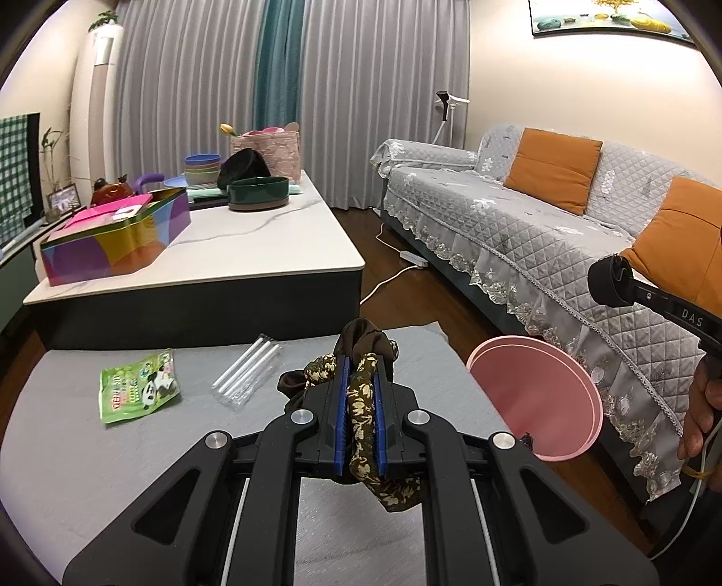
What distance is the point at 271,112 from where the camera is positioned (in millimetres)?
1557

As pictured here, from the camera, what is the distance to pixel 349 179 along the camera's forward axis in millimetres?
2061

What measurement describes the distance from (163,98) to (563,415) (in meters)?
2.631

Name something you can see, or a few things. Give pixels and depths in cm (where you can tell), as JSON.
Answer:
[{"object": "grey covered sofa", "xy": [541, 235], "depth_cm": 60.1}, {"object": "white-topped coffee table", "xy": [252, 253], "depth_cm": 34.6}, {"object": "grey mat", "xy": [90, 473]}, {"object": "bin", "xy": [541, 406], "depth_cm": 42.2}, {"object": "colourful tin", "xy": [117, 235]}, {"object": "brown floral scrunchie", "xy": [363, 406], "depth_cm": 9.0}]

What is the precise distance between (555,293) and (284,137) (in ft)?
2.810

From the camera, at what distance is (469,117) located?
74.50 inches

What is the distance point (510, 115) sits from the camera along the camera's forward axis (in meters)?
1.422

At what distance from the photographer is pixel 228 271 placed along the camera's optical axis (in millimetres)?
296

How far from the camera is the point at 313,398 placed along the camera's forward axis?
0.088 metres

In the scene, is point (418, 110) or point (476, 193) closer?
point (476, 193)

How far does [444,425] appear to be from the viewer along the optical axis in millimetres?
70

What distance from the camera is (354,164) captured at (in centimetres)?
200.5

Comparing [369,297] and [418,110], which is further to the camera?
[418,110]

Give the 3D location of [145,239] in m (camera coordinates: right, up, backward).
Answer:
(-0.295, 0.075, -0.290)

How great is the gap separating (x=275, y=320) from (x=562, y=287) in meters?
0.633

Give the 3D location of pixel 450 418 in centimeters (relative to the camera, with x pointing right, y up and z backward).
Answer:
(9.3, -13.0, -26.0)

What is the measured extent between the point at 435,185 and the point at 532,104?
106.4 cm

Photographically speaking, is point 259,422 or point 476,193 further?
point 476,193
